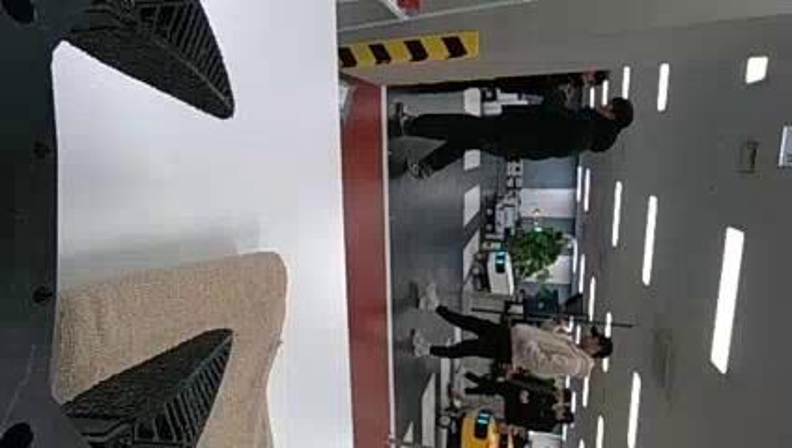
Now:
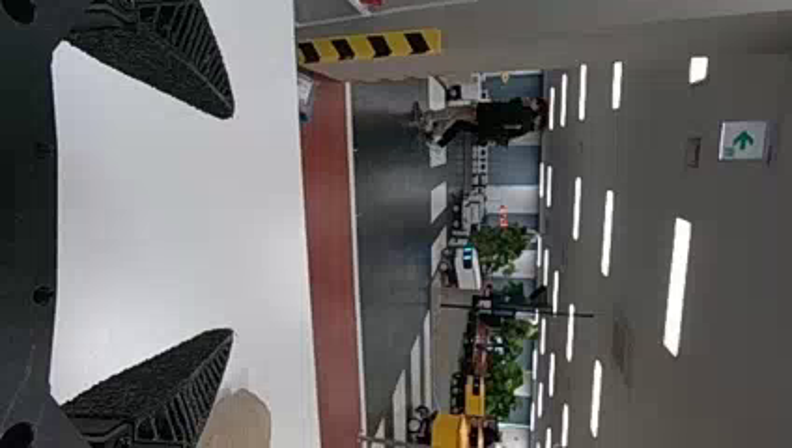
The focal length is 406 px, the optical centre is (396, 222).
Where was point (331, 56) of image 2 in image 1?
[368, 61]
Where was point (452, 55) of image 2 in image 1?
[490, 58]
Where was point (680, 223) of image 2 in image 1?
[732, 232]
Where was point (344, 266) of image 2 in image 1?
[377, 268]
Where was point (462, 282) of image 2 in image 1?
[494, 287]
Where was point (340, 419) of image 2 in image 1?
[370, 420]
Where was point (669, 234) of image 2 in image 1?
[719, 244]
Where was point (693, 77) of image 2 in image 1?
[750, 77]
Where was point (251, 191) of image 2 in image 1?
[295, 206]
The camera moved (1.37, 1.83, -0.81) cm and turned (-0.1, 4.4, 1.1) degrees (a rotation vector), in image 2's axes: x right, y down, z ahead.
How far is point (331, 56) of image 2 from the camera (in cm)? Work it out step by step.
In image 1: (368, 61)
Lens distortion: small
With the camera's turn undone = (368, 61) rotated by (0.1, -4.4, -1.1) degrees = (333, 60)
Parallax in y = 60 - 56 = 4 px, too small to triangulate
Depth by eye ≈ 209.1 cm
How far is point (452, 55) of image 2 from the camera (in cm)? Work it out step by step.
In image 1: (490, 58)
Lens distortion: small
With the camera's turn undone = (490, 58) rotated by (0.1, -4.4, -1.1) degrees = (455, 58)
Parallax in x = 455 - 452 = 3 px, too small to triangulate
Depth by eye ≈ 210.7 cm
